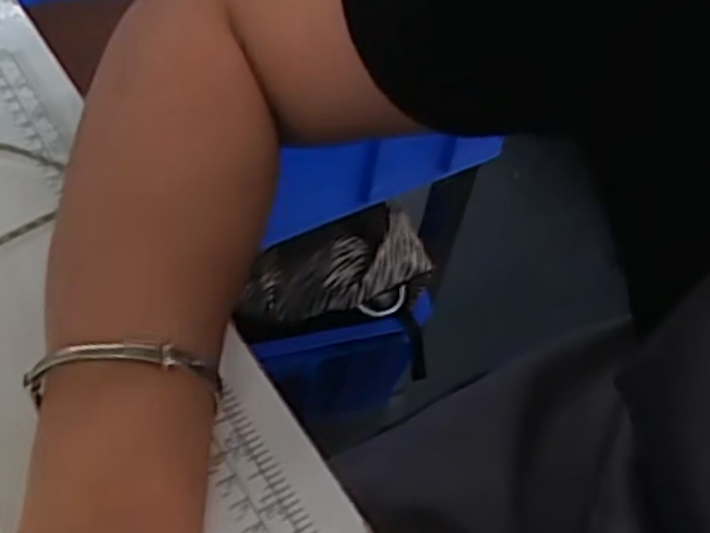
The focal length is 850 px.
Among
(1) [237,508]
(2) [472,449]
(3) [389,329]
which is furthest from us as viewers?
(3) [389,329]

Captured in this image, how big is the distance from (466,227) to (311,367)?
282mm

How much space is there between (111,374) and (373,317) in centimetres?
60.8

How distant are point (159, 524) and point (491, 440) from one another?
310 millimetres

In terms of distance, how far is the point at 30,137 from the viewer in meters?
0.391

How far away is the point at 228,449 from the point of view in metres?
0.301

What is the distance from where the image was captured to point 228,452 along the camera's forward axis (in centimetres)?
30.0

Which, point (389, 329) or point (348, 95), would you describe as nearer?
point (348, 95)

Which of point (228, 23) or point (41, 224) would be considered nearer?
point (228, 23)

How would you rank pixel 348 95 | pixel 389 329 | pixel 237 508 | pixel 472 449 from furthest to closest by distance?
pixel 389 329
pixel 472 449
pixel 348 95
pixel 237 508

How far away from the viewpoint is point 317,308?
0.838m

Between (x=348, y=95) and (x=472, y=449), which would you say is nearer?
(x=348, y=95)

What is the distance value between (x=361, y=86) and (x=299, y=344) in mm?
550

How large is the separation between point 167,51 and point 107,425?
13.7cm

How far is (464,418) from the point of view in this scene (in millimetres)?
530

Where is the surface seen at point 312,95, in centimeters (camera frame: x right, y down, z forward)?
(-1.6, -6.3, 31.8)

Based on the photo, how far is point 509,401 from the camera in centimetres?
52.9

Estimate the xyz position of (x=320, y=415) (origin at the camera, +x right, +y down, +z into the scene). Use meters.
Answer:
(-0.041, 0.177, 0.999)

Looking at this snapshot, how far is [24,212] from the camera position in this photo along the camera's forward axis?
36.4 cm

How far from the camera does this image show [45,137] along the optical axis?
15.46 inches

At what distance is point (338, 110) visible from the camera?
0.327 metres

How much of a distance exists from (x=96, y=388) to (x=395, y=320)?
2.043 ft

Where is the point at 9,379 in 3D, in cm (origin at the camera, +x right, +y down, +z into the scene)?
(-12.9, 4.2, 30.6)
